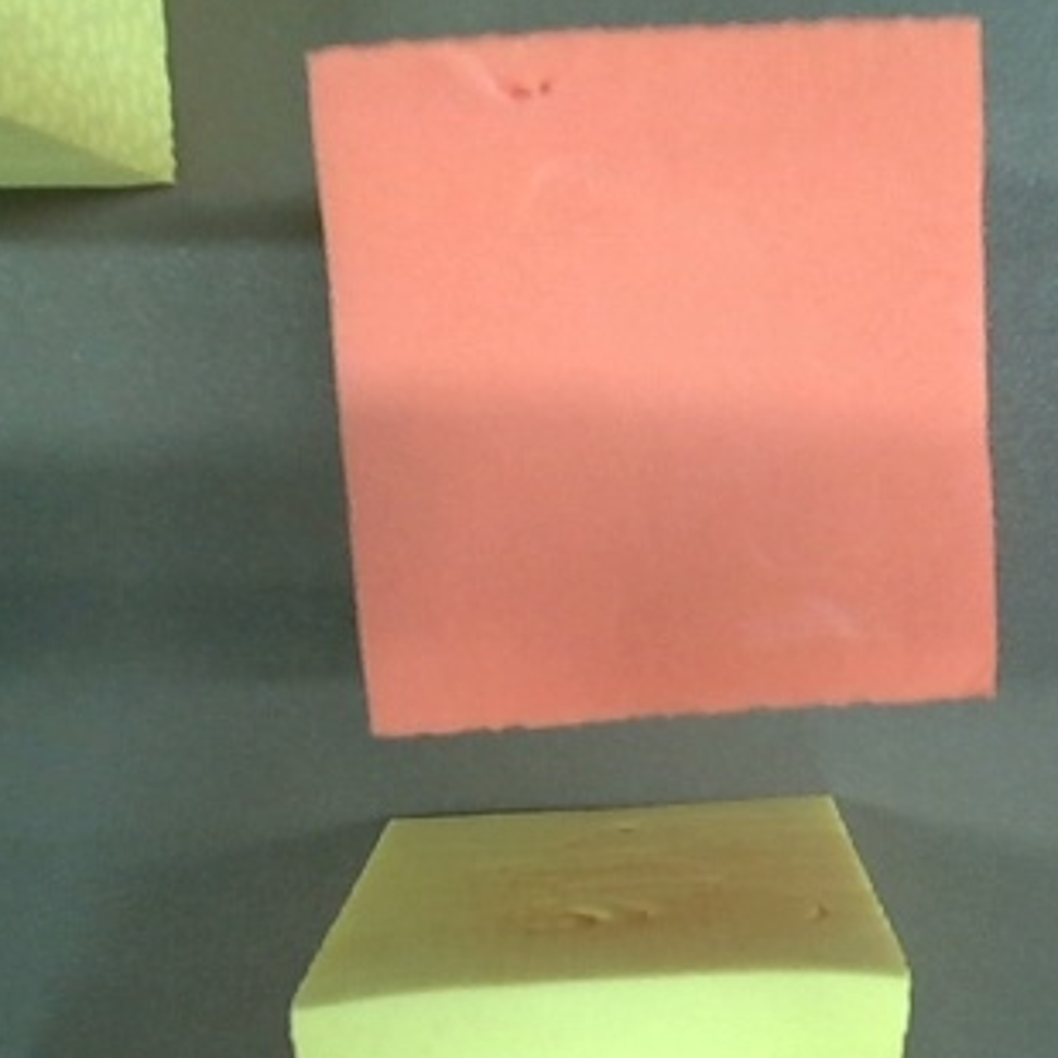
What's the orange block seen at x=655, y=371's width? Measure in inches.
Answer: about 2.3 inches
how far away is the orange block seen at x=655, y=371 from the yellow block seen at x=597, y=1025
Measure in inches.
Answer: about 2.4 inches
